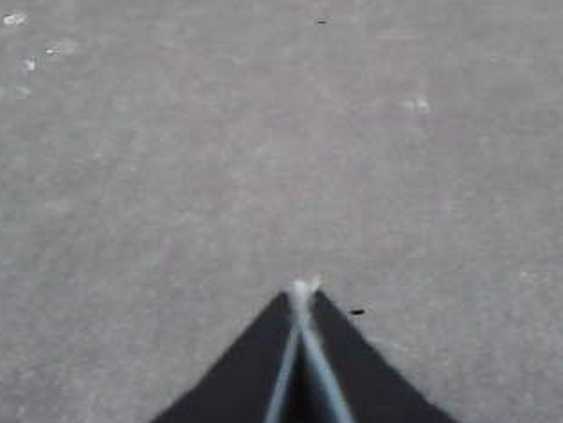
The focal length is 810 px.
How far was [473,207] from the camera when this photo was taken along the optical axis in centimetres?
34.0

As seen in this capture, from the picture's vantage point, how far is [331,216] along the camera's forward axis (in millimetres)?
335

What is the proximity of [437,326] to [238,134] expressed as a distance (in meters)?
0.146

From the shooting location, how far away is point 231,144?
1.241 ft

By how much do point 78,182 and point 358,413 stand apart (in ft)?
0.932

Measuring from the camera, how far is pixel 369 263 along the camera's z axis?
31.3cm

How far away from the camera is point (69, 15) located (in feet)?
1.614

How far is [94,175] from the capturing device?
14.12 inches

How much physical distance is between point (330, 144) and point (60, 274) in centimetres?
13.7

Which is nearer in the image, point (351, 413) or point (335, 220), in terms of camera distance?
point (351, 413)

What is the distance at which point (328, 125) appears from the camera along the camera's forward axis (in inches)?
15.38

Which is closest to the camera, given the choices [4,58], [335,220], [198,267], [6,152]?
[198,267]

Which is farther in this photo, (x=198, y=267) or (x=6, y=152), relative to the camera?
(x=6, y=152)

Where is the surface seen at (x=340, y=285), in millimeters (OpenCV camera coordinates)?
(22, 27, 304)

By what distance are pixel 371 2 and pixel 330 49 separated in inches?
2.80

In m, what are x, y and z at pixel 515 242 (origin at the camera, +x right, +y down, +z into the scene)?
(0.093, 0.012, 0.323)

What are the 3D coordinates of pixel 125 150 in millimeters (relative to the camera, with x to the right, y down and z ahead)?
(-72, -28, 374)

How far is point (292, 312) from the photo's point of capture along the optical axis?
0.390 ft

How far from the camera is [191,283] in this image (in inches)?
12.02

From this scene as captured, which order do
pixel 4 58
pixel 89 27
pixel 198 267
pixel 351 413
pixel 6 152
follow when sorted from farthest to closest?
pixel 89 27
pixel 4 58
pixel 6 152
pixel 198 267
pixel 351 413

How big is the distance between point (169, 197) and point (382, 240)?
0.092 meters

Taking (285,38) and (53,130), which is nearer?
(53,130)

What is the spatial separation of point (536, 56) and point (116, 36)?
240mm
